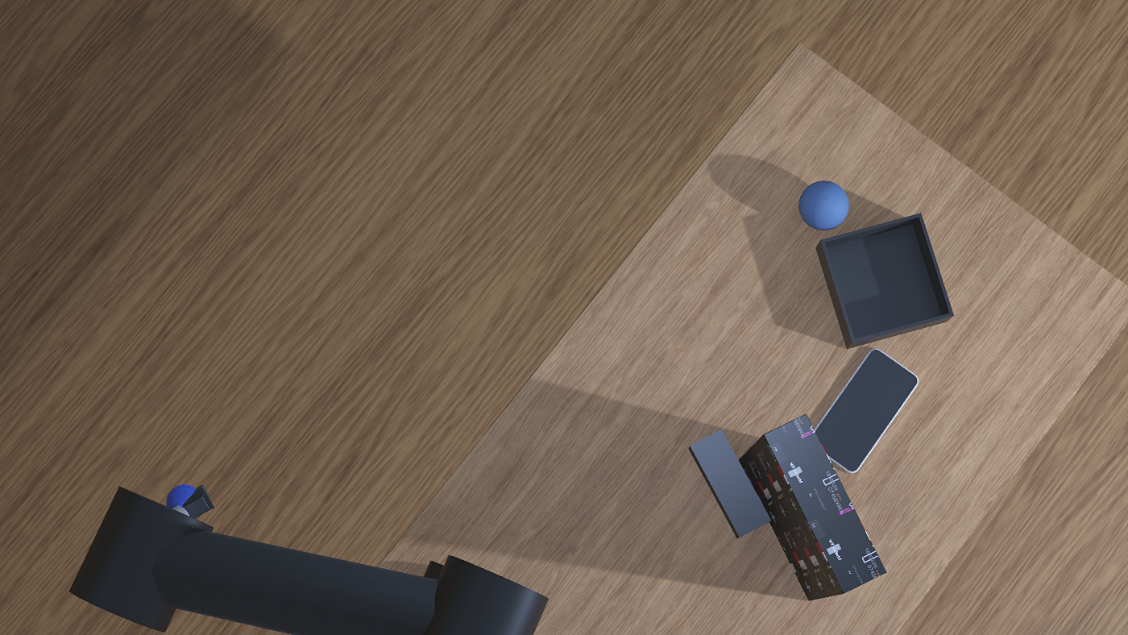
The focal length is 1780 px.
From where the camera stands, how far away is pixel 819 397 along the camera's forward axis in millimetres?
2375

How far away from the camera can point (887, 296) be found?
2398 mm

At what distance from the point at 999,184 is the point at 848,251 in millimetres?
1093

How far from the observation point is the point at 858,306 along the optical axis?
2395 mm

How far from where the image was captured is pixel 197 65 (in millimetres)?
3425

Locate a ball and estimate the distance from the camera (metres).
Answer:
(823,205), 2.356 metres

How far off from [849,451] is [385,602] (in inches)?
36.22

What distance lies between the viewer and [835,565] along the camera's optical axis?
80.82 inches

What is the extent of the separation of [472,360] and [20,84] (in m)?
1.022

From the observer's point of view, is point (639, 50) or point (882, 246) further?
point (639, 50)

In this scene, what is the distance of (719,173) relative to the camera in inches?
95.71

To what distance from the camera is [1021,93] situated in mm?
3427

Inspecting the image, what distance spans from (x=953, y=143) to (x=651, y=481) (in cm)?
134.6

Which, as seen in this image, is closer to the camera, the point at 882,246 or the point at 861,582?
the point at 861,582

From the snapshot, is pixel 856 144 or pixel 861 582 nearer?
pixel 861 582

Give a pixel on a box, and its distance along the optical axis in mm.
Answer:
(810, 511), 2064 mm

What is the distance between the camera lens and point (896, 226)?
2.400 meters

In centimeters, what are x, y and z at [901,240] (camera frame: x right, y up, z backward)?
(45.6, 10.4, -241.2)

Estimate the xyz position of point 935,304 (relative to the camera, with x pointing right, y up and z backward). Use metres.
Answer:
(0.499, 0.018, -2.397)
